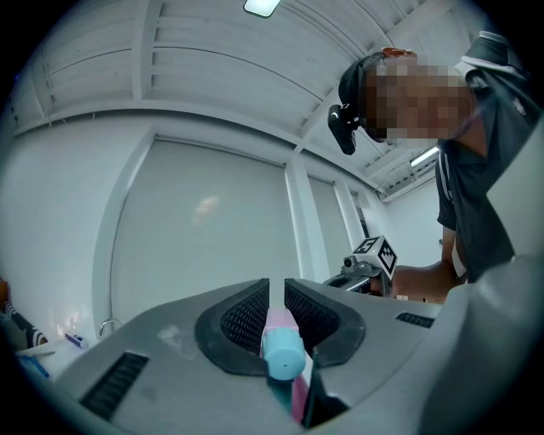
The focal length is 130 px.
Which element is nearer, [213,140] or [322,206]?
[213,140]

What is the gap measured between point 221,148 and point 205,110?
42.3 centimetres

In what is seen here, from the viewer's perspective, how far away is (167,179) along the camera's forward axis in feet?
2.86

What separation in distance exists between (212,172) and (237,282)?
39.23 inches

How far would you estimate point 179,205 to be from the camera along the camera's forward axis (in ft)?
2.84

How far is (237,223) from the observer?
104.9 centimetres

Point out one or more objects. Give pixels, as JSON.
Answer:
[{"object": "teal nozzle", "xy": [283, 352]}]

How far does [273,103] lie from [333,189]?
1661mm

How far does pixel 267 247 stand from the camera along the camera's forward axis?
109.5cm

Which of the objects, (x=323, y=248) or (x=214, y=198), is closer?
(x=214, y=198)

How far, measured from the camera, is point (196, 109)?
0.90 metres

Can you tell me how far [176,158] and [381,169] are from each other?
11.022 feet

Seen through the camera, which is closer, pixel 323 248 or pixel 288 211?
pixel 323 248

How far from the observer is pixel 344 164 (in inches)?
77.32

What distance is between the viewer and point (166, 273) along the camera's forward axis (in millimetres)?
657

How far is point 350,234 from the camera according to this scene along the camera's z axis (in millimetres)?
1794

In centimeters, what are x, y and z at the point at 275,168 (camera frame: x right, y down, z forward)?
(2.8, -62.5, 157.0)

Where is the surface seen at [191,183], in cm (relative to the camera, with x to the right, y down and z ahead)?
(-70.4, -29.7, 97.4)
